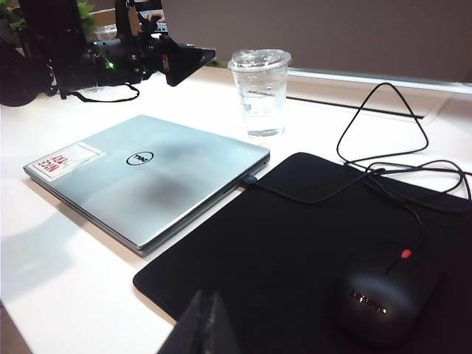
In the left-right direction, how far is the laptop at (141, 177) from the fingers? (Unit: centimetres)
Left by 12.8 cm.
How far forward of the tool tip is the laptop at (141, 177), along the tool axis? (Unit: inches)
12.3 in.
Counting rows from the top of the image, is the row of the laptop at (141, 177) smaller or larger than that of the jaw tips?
Smaller.
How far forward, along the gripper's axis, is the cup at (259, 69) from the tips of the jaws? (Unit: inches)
16.6 in.
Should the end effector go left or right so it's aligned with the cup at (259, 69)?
Right.
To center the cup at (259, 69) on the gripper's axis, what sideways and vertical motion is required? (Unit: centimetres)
Right by 2.8 cm; down by 3.8 cm.
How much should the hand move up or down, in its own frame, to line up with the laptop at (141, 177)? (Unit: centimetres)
Down by 15.2 cm.
